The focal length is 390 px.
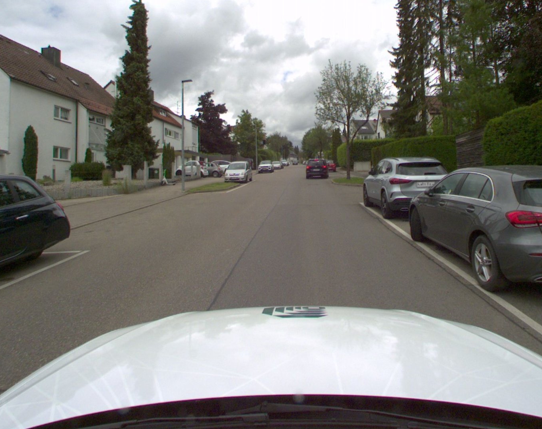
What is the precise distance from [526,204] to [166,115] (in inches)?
2110

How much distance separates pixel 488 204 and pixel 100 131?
30476 millimetres

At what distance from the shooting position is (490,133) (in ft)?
35.5

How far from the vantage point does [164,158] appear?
31.7 meters

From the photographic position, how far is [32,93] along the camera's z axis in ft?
78.9

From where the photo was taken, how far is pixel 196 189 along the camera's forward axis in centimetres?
2134

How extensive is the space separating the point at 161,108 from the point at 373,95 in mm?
34805

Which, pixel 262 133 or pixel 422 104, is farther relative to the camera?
pixel 262 133

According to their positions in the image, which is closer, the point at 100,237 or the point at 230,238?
the point at 230,238

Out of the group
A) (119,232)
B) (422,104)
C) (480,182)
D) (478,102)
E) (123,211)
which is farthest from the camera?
(422,104)

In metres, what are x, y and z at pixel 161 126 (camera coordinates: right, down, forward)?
(-13.68, -11.06, 48.38)

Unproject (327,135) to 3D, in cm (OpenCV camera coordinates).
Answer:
(1162, -1563, 7551)

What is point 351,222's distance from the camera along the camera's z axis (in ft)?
30.9

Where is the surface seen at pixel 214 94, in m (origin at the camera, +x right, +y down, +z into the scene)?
(-9.62, -20.41, 64.86)

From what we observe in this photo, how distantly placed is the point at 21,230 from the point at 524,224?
6.66 meters

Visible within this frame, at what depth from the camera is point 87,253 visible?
7307 mm

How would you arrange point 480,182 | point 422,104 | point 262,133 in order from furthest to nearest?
point 262,133 > point 422,104 > point 480,182

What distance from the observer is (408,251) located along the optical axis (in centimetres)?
650

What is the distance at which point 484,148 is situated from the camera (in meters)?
11.2

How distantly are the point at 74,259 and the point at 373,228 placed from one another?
19.5 feet

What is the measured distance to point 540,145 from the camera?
839 cm

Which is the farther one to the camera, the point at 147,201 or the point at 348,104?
the point at 348,104

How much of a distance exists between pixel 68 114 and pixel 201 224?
2284cm
